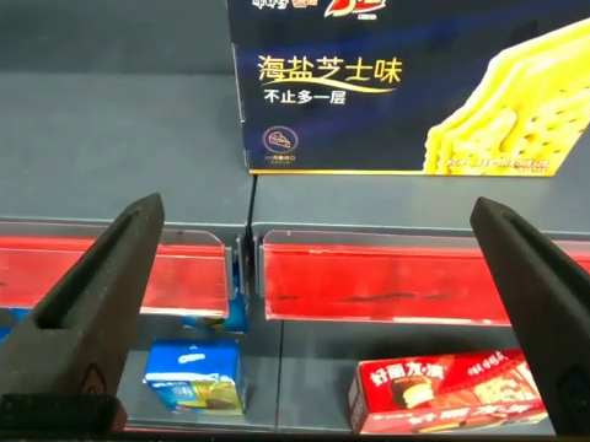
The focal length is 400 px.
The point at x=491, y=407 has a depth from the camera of 43.9 centimetres.
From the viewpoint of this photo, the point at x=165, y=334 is 53.5 centimetres away.
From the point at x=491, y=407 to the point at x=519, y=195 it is 33.1 centimetres.
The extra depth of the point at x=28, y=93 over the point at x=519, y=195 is 5.7 centimetres.
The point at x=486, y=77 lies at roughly 17.2 centimetres from the camera.
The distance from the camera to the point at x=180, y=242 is 19.4 centimetres.
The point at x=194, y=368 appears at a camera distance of 43.8 centimetres.
